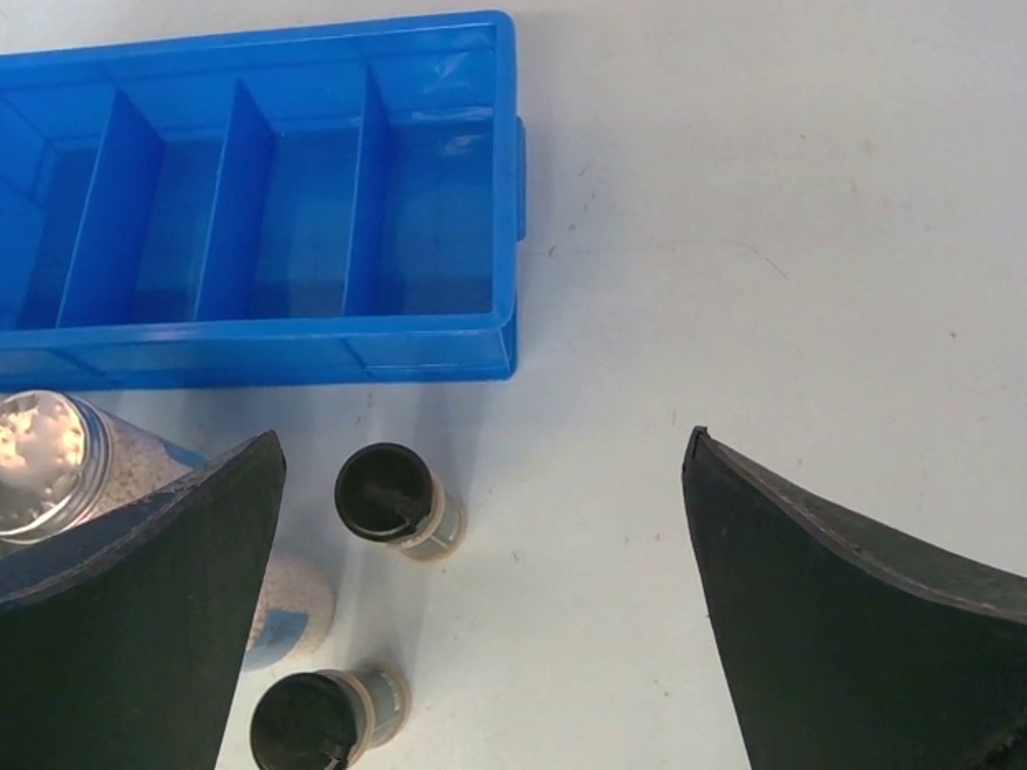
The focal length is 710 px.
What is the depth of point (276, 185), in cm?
47.7
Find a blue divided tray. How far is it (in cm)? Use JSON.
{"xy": [221, 208], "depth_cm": 41.3}
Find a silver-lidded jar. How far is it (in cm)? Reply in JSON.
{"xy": [56, 464], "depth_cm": 26.6}
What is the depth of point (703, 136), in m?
0.456
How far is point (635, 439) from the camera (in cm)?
39.3
